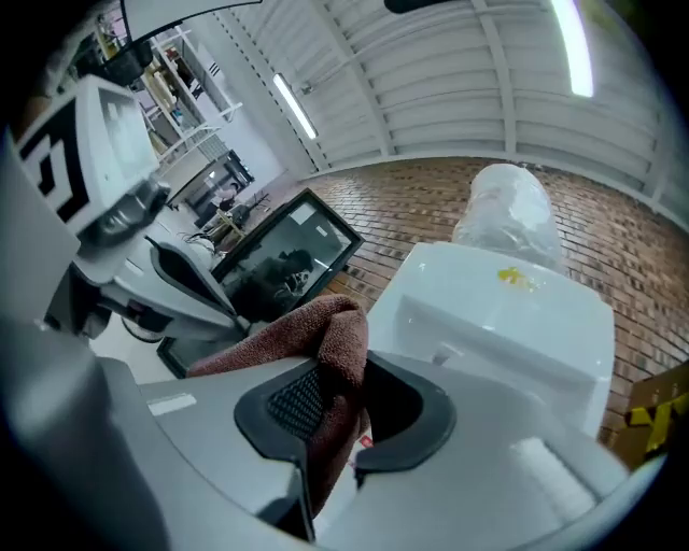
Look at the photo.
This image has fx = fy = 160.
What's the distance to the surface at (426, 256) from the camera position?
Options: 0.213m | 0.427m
0.213m
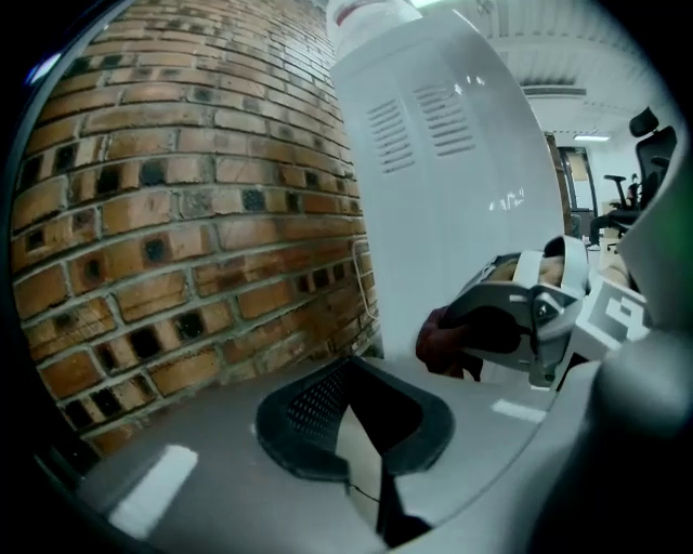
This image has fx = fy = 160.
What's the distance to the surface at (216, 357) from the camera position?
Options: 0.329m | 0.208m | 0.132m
0.208m
